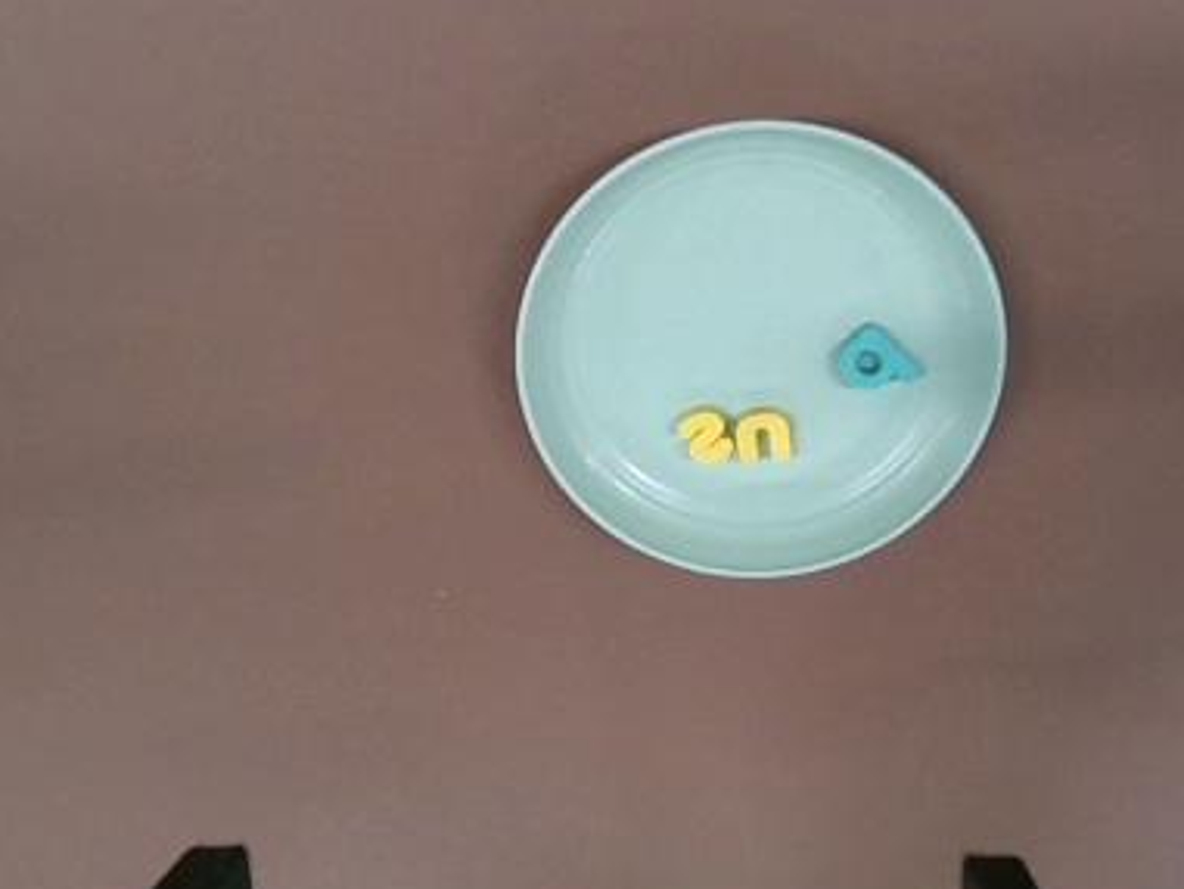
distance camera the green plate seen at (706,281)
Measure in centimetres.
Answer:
It's 49.6 cm away.
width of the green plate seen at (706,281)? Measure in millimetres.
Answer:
I'd put it at 197 mm.
